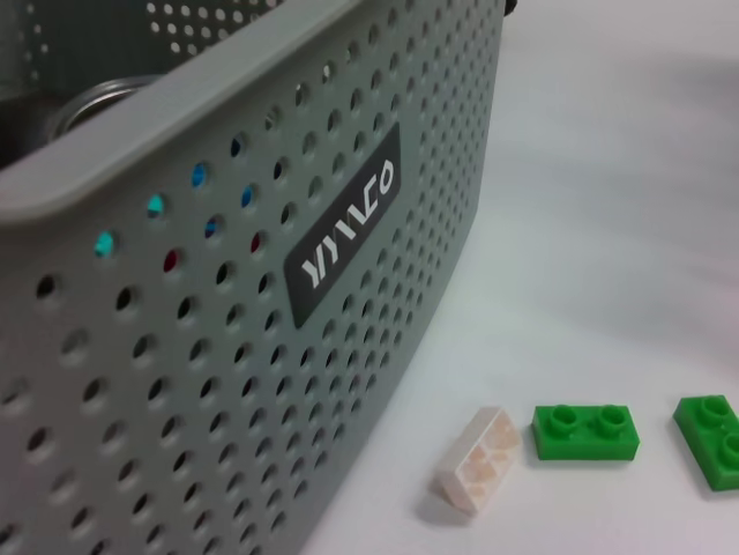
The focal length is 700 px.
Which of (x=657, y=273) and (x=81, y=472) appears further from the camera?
(x=657, y=273)

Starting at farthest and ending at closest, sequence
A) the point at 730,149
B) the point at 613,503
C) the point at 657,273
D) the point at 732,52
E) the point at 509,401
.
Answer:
the point at 732,52 > the point at 730,149 > the point at 657,273 > the point at 509,401 > the point at 613,503

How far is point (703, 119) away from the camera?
406mm

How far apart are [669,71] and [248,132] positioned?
1.354 feet

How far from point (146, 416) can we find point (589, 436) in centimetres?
16.3

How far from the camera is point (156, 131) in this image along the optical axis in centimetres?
8.9

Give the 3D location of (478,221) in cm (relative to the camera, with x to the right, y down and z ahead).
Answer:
(5.6, -2.9, 33.9)

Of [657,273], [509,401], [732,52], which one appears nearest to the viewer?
[509,401]

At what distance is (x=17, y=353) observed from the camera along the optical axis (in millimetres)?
91

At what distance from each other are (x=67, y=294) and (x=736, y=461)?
209mm

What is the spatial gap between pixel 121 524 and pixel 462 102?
17.0 cm

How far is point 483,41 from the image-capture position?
0.24 m

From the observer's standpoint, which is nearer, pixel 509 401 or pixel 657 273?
pixel 509 401

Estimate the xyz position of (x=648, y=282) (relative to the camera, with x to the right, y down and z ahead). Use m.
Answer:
(0.122, 0.000, 0.302)

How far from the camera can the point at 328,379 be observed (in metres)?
0.18

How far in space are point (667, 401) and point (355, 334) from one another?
132 mm

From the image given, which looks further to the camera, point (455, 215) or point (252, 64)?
point (455, 215)

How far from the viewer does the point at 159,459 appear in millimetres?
125

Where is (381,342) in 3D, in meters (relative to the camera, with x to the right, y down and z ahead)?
(0.006, 0.018, 0.213)

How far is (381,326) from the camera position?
20.7 cm

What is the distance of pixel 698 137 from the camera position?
392 millimetres

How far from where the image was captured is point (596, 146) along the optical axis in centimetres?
38.7
